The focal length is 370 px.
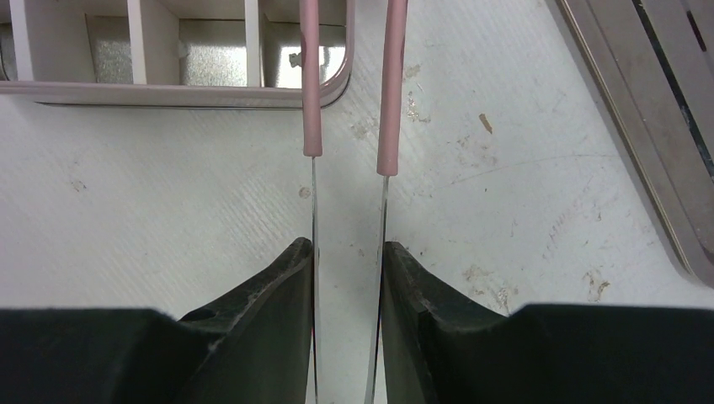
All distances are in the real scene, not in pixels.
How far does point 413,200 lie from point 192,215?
127mm

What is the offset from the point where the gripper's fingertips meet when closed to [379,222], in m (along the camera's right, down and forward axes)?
(0.018, -0.006, 0.063)

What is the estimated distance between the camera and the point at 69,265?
0.686 feet

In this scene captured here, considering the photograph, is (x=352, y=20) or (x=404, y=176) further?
(x=404, y=176)

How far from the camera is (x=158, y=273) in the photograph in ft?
0.695

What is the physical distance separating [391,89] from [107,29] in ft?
0.542

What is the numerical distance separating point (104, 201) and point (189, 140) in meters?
0.060

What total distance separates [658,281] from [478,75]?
17.0 centimetres

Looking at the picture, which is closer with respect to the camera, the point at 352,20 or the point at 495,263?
the point at 352,20

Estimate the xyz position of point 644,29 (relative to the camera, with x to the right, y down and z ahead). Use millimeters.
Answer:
(162, -96, 201)

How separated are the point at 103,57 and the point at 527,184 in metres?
0.243

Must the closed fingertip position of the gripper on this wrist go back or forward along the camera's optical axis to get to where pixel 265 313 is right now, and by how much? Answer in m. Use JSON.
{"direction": "back", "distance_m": 0.076}

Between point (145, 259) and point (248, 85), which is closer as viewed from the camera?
point (248, 85)

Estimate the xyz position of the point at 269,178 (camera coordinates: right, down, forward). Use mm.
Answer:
(-48, -13, 207)

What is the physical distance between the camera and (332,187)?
209 millimetres

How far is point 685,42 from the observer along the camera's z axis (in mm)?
203

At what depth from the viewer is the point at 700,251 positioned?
21.5cm

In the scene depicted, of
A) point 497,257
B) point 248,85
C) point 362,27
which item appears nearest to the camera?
point 248,85

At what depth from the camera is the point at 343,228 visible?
0.212 metres

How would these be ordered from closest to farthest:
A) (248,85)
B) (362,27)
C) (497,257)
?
(248,85), (362,27), (497,257)

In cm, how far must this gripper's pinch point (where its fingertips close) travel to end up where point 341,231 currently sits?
6.3

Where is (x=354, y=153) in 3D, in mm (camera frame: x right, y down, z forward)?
(0, -27, 206)

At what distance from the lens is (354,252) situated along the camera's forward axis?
8.44 inches

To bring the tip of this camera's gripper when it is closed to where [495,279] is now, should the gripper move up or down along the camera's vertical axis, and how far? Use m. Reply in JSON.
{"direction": "down", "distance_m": 0.029}

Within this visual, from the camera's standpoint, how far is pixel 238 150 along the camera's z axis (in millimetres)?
204

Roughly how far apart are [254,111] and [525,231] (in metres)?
0.171

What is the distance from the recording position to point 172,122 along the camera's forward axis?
0.657 ft
